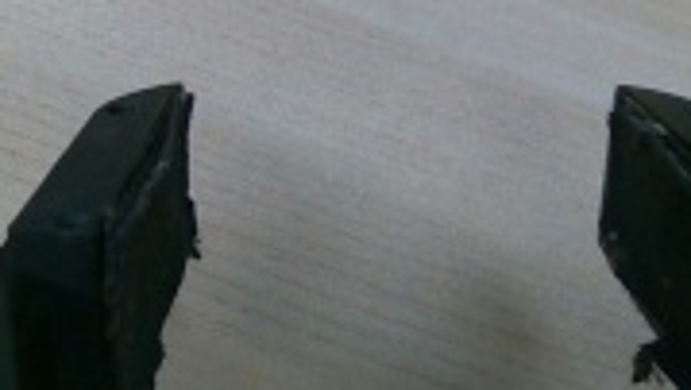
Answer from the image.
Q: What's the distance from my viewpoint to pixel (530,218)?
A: About 0.132 m.
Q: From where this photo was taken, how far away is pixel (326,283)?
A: About 0.126 m.
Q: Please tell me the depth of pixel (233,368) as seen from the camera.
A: About 0.122 m.
